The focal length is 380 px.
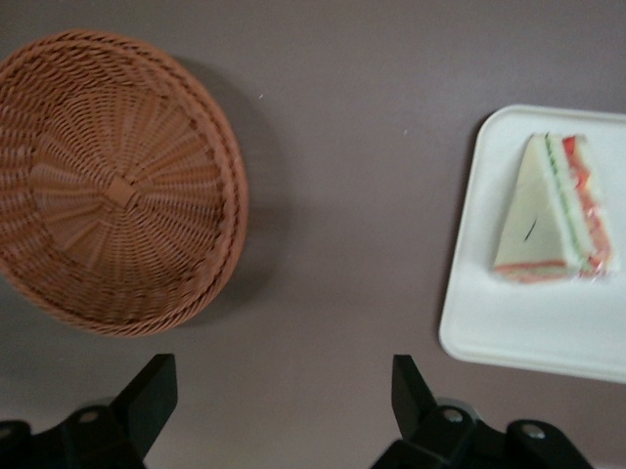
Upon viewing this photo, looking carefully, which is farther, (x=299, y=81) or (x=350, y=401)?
(x=350, y=401)

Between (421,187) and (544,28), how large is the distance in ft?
0.585

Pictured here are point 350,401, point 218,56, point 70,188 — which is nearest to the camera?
point 218,56

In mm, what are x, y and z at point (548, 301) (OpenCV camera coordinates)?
(248, 66, 402)

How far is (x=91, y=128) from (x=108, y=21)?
10.8 cm

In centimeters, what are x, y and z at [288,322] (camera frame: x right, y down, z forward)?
(-3.2, 9.6, 43.6)

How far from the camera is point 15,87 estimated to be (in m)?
0.357

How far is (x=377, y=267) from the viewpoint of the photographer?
41.2 cm

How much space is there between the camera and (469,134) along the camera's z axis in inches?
14.69

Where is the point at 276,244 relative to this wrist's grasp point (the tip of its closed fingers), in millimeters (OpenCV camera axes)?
(-31, -47, 253)

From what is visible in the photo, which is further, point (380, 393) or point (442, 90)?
point (380, 393)

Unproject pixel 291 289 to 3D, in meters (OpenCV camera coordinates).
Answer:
(-0.027, 0.056, 0.427)

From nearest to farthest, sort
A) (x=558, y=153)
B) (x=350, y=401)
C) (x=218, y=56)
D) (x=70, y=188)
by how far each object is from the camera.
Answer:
(x=558, y=153) → (x=218, y=56) → (x=70, y=188) → (x=350, y=401)

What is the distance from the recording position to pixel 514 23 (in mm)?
348

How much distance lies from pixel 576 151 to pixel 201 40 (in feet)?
1.233

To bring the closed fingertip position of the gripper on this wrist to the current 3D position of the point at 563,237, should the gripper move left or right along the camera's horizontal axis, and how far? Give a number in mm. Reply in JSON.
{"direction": "right", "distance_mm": 214}

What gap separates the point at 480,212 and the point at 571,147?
0.098 metres

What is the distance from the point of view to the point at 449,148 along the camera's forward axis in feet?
1.239

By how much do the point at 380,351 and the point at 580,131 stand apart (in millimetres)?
303

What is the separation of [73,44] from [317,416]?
462 mm

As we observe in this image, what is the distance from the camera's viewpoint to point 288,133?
38.9cm

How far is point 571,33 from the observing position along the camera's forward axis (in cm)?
34.6

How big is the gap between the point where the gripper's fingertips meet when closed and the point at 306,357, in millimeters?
294

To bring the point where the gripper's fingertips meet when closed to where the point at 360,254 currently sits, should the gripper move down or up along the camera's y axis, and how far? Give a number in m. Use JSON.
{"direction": "up", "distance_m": 0.036}

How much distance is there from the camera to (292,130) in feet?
1.271

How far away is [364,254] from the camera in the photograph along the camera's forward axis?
1.346 ft

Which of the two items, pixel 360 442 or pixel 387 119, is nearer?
pixel 387 119
